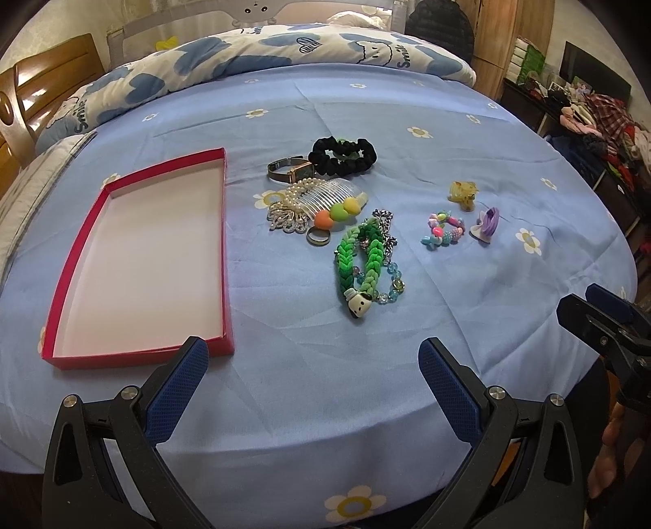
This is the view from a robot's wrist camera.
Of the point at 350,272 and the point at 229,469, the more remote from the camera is the point at 350,272.
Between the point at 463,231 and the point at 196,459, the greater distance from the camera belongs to the point at 463,231.
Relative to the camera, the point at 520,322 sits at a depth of 18 cm.
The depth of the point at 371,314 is 19 cm.
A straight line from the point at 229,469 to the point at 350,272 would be 18 cm long.
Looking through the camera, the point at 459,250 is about 23 cm away.
